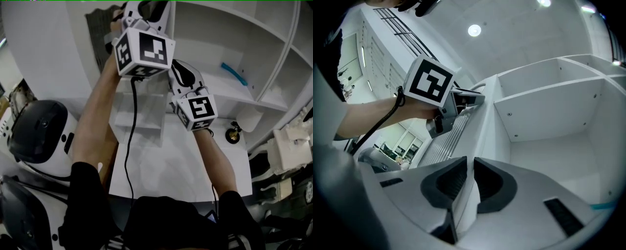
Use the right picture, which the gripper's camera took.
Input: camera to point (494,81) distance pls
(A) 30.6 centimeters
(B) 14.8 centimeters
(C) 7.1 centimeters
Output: A
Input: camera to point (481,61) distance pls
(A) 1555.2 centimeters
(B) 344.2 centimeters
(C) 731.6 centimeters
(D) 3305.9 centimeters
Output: B
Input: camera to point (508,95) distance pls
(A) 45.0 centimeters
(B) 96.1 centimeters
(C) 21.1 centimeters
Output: A
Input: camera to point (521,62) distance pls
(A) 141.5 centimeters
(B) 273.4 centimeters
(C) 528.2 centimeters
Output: B
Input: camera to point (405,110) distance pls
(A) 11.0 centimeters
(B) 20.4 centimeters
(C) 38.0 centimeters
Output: A
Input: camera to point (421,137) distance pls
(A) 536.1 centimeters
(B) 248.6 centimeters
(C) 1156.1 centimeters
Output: A
